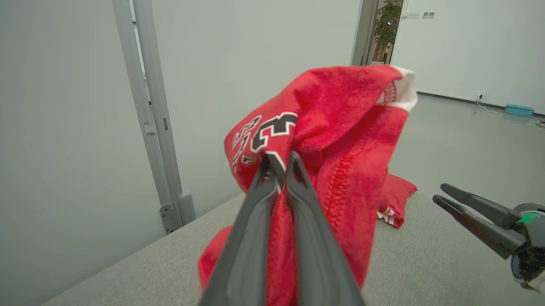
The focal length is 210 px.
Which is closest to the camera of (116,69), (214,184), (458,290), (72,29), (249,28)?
(458,290)

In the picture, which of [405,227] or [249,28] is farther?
[249,28]

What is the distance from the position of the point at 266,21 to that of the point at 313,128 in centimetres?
73.1

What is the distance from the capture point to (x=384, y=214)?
16.61 inches

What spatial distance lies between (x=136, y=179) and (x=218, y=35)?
0.471 m

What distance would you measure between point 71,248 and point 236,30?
74.3 cm

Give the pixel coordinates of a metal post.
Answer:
(158, 106)

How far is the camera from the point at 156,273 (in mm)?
313

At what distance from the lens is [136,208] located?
0.577m

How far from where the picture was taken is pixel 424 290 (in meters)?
0.300

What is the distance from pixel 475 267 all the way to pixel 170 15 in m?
0.828

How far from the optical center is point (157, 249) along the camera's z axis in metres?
0.364

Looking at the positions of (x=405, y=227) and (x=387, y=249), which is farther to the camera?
(x=405, y=227)

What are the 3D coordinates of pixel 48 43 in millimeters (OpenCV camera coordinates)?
(-421, -191, 361)

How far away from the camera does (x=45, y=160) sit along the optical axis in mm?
407

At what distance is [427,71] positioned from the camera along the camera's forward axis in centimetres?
306.9

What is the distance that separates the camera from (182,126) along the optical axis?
0.612 metres

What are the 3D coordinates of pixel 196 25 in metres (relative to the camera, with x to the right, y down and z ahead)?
(-0.206, -0.325, 0.551)
